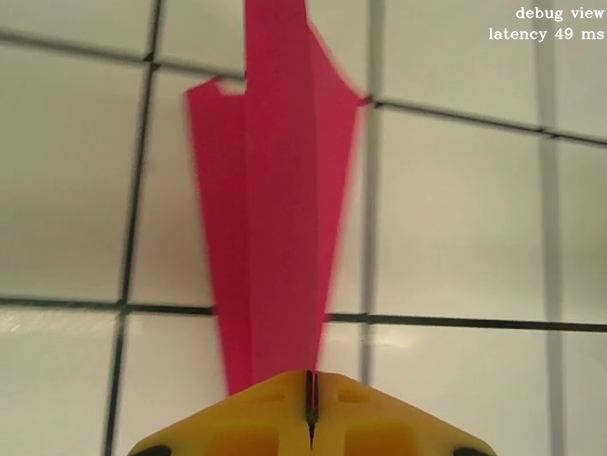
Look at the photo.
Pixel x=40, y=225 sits 17.0 centimeters from the camera.
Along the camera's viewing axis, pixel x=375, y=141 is 21.2 centimeters out.
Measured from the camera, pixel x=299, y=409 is 7.5 centimeters away.
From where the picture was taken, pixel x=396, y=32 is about 22.4 centimeters away.
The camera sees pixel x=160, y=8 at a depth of 19.4 centimeters.
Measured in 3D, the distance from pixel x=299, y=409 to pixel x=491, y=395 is 16.7 centimeters.
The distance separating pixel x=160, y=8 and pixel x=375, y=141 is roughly 11.0 centimeters.
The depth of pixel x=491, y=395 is 20.9 centimeters.
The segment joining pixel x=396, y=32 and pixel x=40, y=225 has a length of 18.1 centimeters.
